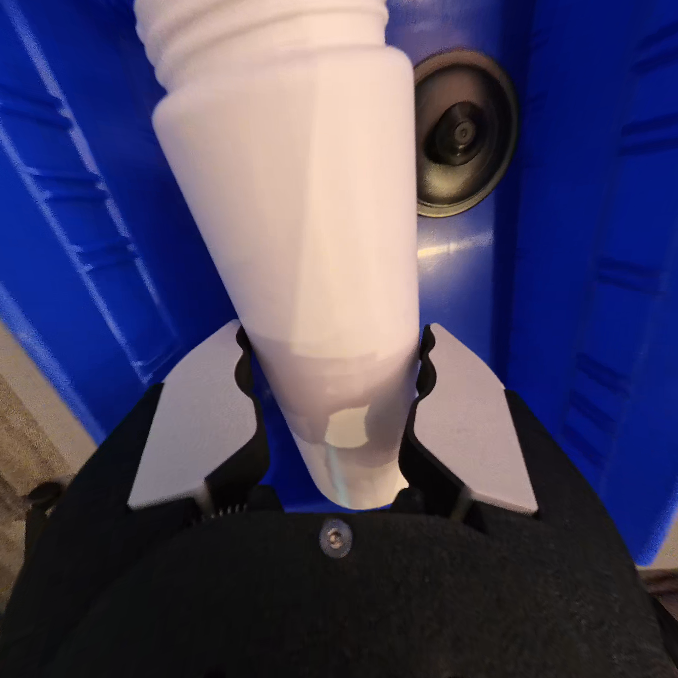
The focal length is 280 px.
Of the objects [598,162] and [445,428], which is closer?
[445,428]

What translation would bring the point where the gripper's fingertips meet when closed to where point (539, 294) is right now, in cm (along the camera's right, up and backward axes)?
(11.3, 1.7, -1.5)

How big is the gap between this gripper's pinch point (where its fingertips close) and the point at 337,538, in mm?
102

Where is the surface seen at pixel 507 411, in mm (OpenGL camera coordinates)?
(48, -21, -80)

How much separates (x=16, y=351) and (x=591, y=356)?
1.160 feet

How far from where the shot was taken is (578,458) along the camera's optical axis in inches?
6.16

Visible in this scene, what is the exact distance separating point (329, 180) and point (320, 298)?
0.102 feet

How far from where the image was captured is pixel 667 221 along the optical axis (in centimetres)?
9.5

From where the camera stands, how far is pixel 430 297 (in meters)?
0.183

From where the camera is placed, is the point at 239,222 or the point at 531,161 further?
the point at 531,161

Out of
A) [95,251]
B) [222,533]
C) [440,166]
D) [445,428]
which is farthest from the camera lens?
[440,166]

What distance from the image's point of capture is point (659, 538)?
126mm

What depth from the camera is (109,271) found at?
0.359 ft

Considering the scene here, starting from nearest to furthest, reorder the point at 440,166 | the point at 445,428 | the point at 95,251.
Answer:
1. the point at 445,428
2. the point at 95,251
3. the point at 440,166

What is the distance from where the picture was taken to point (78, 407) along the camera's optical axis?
95 mm

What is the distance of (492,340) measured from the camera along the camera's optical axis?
19.6 cm

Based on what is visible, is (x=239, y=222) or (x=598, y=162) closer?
(x=239, y=222)

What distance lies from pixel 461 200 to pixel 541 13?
0.253 feet

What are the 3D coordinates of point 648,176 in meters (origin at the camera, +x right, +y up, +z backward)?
(0.106, 0.056, -0.098)

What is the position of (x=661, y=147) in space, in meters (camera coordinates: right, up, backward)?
(0.105, 0.062, -0.093)

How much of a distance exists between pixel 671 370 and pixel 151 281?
8.28 inches

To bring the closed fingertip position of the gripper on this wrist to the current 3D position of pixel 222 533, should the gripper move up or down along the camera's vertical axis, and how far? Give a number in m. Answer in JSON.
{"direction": "down", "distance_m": 0.042}

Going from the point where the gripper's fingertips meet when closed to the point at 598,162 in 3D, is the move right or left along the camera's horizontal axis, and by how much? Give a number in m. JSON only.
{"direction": "right", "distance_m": 0.104}

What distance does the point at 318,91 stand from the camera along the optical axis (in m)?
0.059

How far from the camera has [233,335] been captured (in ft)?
0.365

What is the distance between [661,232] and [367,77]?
0.112 meters

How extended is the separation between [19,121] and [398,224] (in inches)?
4.67
